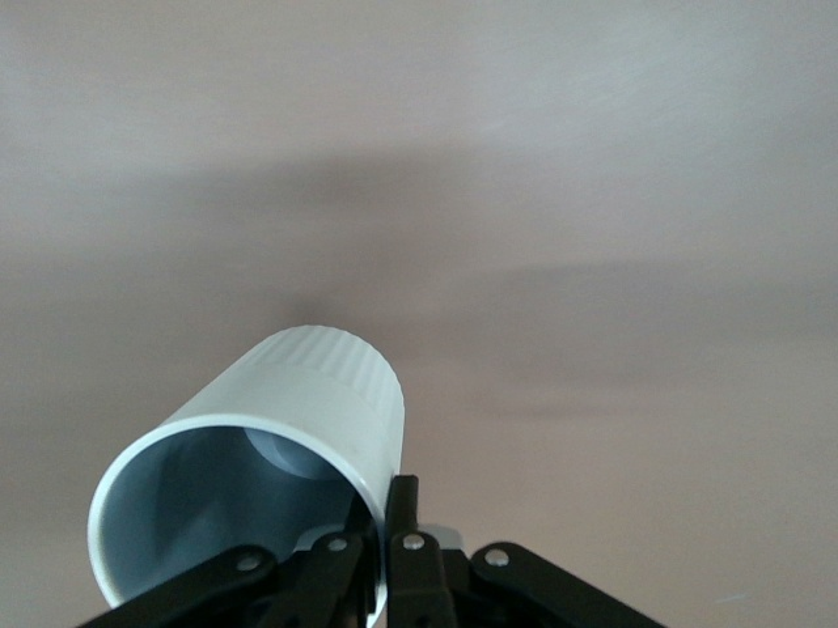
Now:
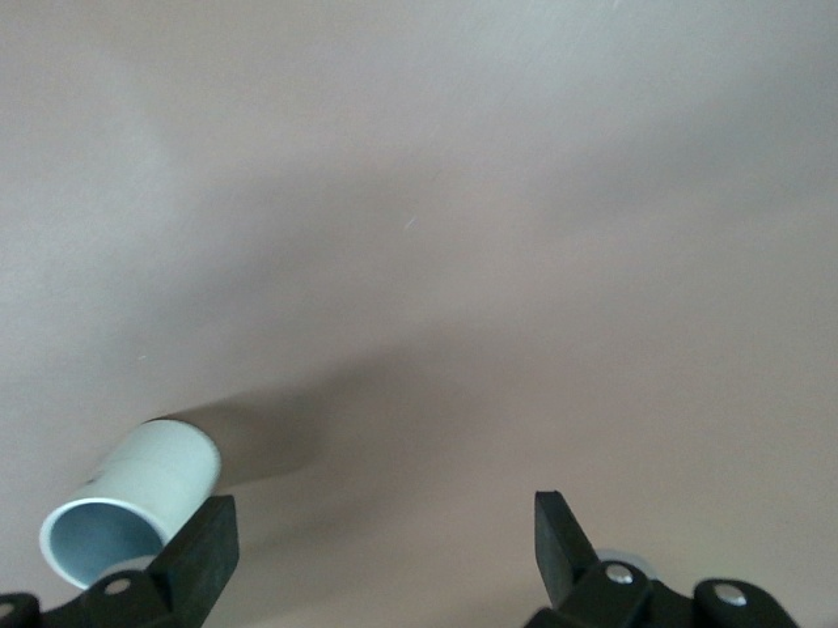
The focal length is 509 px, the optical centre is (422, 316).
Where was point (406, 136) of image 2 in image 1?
[238, 177]
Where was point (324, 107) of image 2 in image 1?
[164, 120]
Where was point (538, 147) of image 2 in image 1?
[365, 235]
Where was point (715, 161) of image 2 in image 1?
[536, 313]
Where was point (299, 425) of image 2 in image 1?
[71, 412]
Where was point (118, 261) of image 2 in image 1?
out of view
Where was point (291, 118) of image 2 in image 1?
[130, 118]
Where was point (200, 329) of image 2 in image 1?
out of view
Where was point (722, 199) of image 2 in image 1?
[534, 352]
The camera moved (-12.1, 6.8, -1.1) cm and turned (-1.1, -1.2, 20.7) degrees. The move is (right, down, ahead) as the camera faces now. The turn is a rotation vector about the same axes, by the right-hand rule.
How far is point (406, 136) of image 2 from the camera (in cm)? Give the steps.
In image 1: (238, 177)
Lens distortion: small
Without the rotation = (238, 177) rotated by (1.1, 1.2, -20.7) degrees = (210, 240)
Parallax in x = 210 - 406 = -196 px
Pixels from centre = 210 - 422 = -212 px
Depth = (focal length * move right - pixels from centre * move ahead) / parallax = (509 * (-12.1) - (-212) * (-1.1)) / (-196) = (-6158.9 - 233.2) / (-196) = -6392.1 / (-196) = 32.6 cm
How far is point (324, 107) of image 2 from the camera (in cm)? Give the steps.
In image 1: (164, 120)
Lens distortion: small
Without the rotation = (164, 120) rotated by (1.1, 1.2, -20.7) degrees = (122, 213)
Parallax in x = 122 - 324 = -202 px
Pixels from centre = 122 - 422 = -300 px
Depth = (focal length * move right - pixels from centre * move ahead) / parallax = (509 * (-12.1) - (-300) * (-1.1)) / (-202) = (-6158.9 - 330) / (-202) = -6488.9 / (-202) = 32.1 cm
